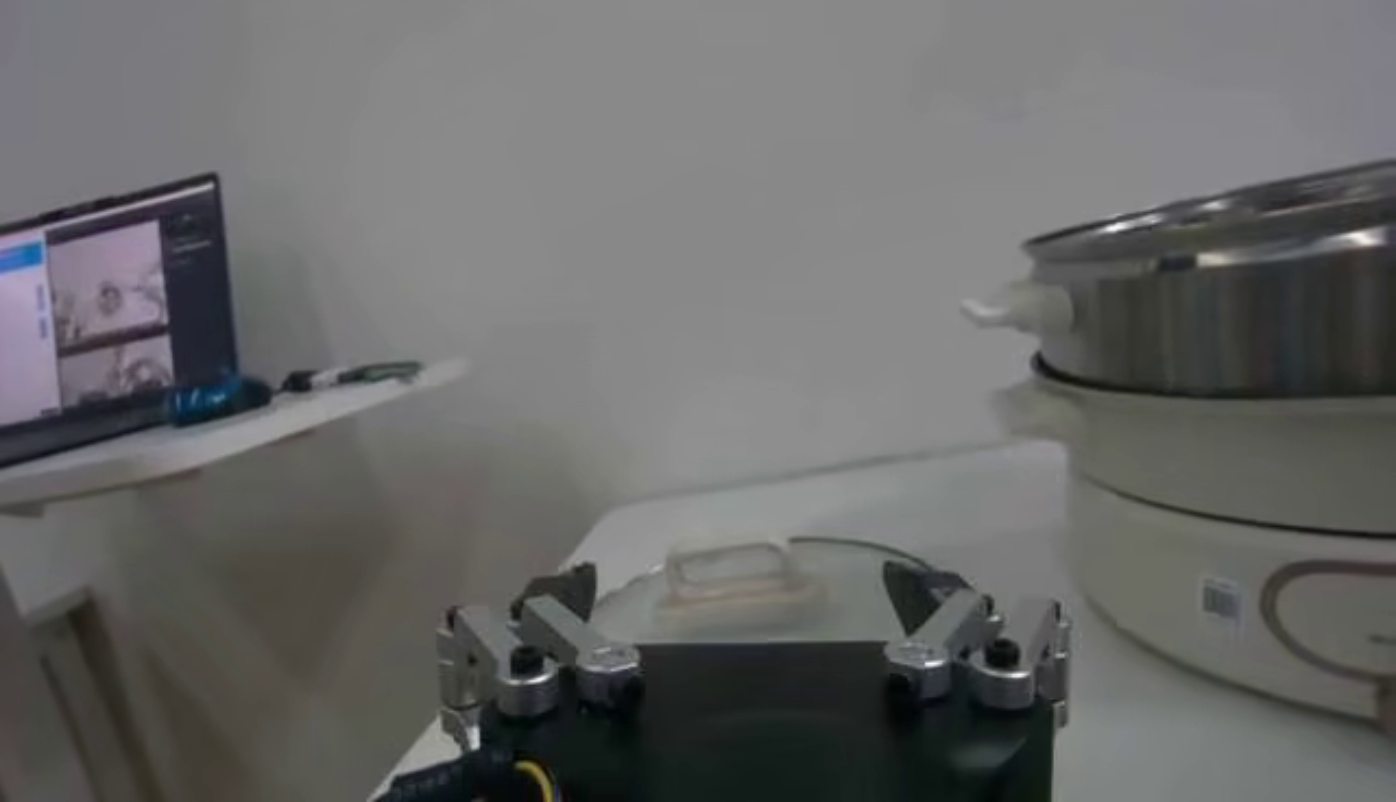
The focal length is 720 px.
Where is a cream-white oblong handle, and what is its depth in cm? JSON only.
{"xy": [1030, 308], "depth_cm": 37.2}
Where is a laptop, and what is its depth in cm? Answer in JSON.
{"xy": [114, 266], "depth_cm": 77.5}
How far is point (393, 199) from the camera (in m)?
0.813
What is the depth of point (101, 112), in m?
0.844
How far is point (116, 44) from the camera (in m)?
0.824
